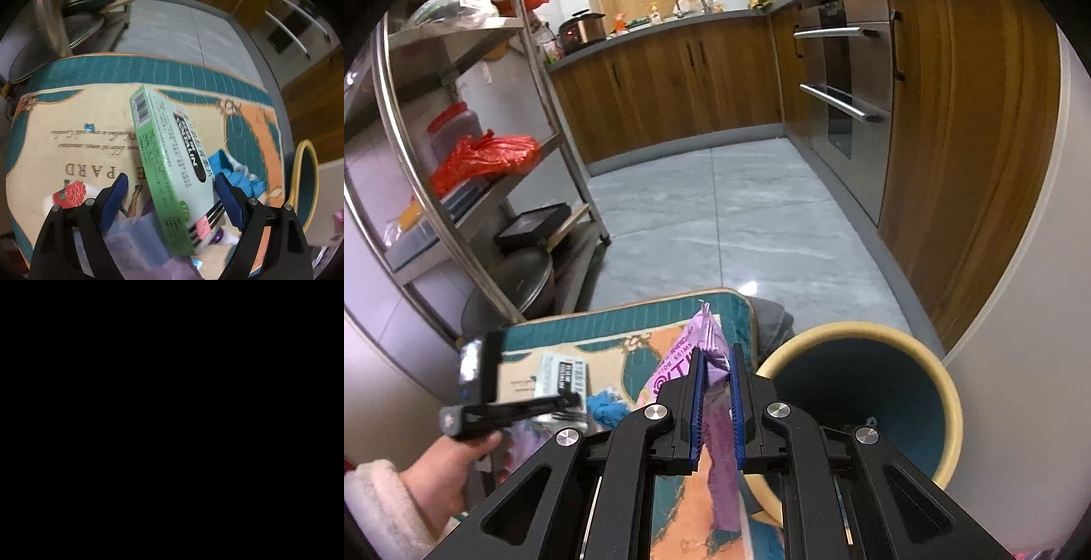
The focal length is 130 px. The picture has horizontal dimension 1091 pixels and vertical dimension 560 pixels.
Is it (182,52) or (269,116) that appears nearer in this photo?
(269,116)

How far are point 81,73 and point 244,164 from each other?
0.27m

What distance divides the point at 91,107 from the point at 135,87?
6.0cm

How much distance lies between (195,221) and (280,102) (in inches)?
30.48

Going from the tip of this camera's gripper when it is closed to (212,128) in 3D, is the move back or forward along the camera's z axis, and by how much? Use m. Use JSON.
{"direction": "forward", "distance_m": 0.038}

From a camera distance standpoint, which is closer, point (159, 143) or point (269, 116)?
point (159, 143)

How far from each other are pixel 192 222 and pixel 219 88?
18.8cm

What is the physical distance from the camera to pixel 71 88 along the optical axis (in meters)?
0.13

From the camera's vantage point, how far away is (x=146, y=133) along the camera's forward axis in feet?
0.28

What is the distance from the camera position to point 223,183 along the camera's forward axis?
0.09 meters

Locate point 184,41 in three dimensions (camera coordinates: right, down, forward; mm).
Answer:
(73, -529, 551)

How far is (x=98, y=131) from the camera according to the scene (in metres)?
0.13

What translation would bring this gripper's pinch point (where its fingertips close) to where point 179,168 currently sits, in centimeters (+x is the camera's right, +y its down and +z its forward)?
(0.6, -1.8, -4.7)

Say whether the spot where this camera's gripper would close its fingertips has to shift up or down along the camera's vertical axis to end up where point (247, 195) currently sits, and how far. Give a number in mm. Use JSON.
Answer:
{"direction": "down", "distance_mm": 21}

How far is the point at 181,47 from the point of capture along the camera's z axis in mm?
530

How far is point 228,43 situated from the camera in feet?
2.19

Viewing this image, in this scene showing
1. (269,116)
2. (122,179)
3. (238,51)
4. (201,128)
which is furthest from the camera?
(238,51)

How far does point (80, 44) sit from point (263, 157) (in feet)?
1.38

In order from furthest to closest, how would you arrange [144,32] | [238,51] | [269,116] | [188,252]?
[238,51], [144,32], [269,116], [188,252]

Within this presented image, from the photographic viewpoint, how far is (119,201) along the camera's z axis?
0.281 ft

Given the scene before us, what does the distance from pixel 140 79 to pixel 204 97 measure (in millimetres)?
92

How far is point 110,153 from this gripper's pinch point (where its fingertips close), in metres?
0.07

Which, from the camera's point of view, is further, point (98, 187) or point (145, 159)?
point (98, 187)

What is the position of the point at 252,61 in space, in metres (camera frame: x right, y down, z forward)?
(0.589, -0.571, 0.687)

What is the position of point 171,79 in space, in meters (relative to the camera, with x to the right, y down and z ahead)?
(0.002, -0.086, 0.170)

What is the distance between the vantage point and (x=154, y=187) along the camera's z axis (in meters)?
0.08

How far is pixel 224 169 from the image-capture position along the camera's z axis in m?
0.14
